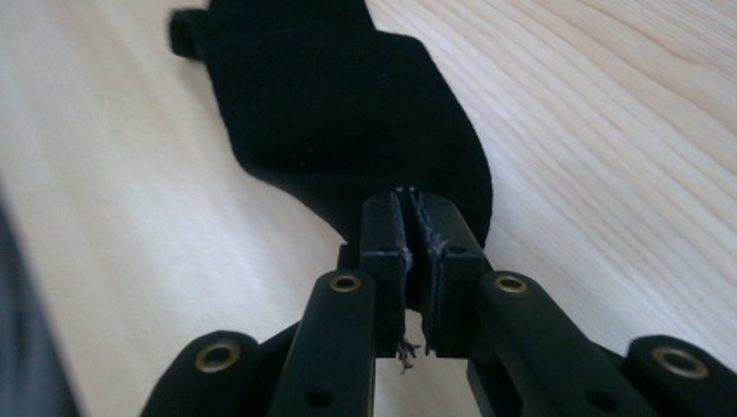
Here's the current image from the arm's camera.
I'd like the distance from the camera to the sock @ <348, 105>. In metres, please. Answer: 0.149 m
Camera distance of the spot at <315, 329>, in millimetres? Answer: 60 mm
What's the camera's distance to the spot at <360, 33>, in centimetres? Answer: 16.8 cm
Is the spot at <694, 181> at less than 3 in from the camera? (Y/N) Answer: N
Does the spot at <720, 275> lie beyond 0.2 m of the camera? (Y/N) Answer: N
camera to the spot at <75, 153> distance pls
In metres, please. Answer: 0.168 m
